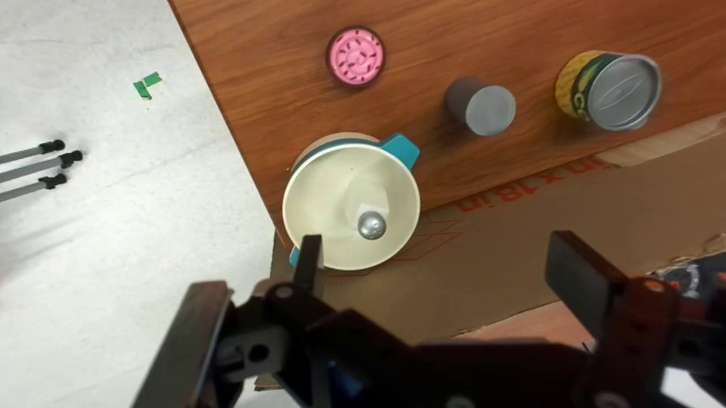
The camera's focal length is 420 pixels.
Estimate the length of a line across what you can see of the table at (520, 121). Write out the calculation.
Actual size ≈ 48.7 cm
Edges: (226, 121), (691, 121)
Size in pixels = 691 - 226 = 465 px
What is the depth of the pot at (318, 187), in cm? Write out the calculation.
Actual size ≈ 11.6 cm
Edges: (282, 201), (420, 201)
Size in pixels = 420 - 282 = 138 px
Distance from the camera = focal length × actual size / size in pixels = 420 × 11.6 / 138 = 35.3 cm
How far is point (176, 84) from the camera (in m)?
1.050
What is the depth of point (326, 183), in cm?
36.7
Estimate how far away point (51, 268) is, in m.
1.202
